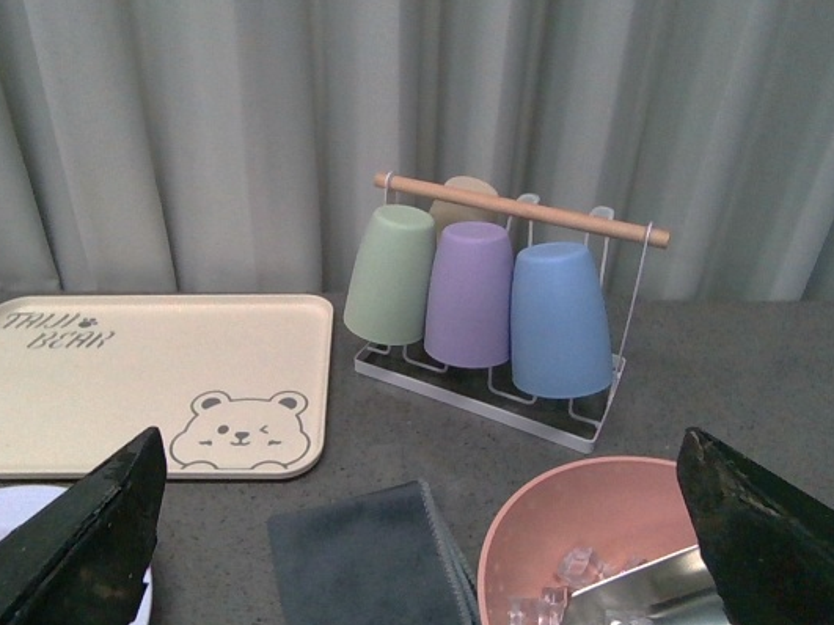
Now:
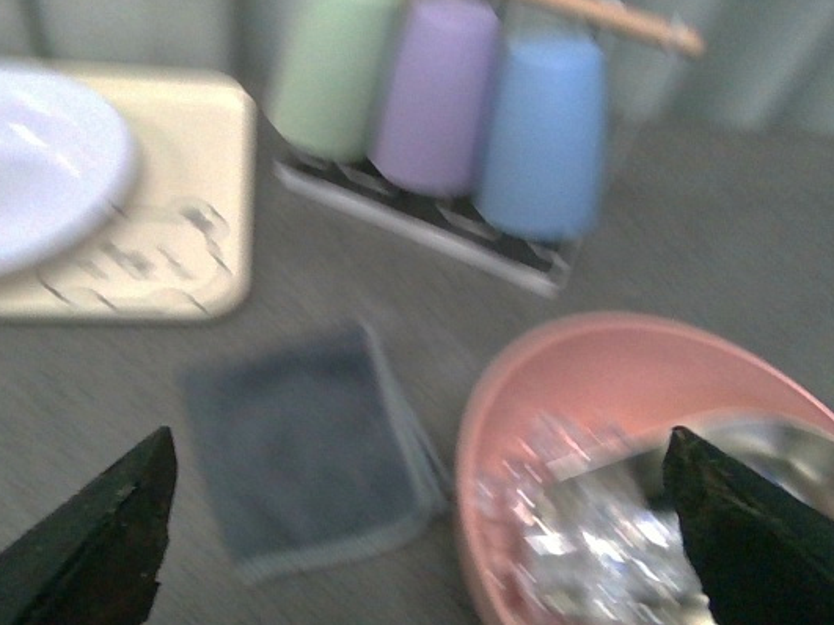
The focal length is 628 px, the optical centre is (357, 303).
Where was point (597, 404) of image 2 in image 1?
[618, 537]
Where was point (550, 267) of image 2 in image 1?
[583, 425]
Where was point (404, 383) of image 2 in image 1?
[454, 529]
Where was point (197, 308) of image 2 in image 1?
[281, 466]
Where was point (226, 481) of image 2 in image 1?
[300, 607]
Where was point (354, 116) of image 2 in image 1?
[405, 312]
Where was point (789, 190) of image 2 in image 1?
[825, 352]
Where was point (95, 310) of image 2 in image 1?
[201, 469]
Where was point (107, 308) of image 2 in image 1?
[211, 467]
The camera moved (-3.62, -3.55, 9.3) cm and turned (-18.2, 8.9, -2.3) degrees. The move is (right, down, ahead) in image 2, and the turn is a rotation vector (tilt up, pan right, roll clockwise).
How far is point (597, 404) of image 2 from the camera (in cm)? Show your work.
Same point in image 1: (618, 537)
Lens distortion: small
Without the rotation = (618, 537) rotated by (18.2, -8.9, 2.3) degrees = (492, 329)
Shift in x = 492 - 597 = -105 px
Pixels from centre = 492 - 357 = 135 px
Depth = (focal length · move right - pixels from centre · move ahead) / shift = (628 · (-3.62) - 135 · 9.3) / (-105) = (-2273.36 - 1255.5) / (-105) = -3528.86 / (-105) = 33.6 cm
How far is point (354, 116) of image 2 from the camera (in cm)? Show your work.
Same point in image 1: (405, 312)
Lens distortion: small
Without the rotation = (405, 312) rotated by (18.2, -8.9, 2.3) degrees = (310, 106)
Shift in x = 310 - 354 = -44 px
Pixels from centre = 310 - 357 = -47 px
Depth = (focal length · move right - pixels from centre · move ahead) / shift = (628 · (-3.62) - (-47) · 9.3) / (-44) = (-2273.36 - (-437.1)) / (-44) = -1836.26 / (-44) = 41.7 cm
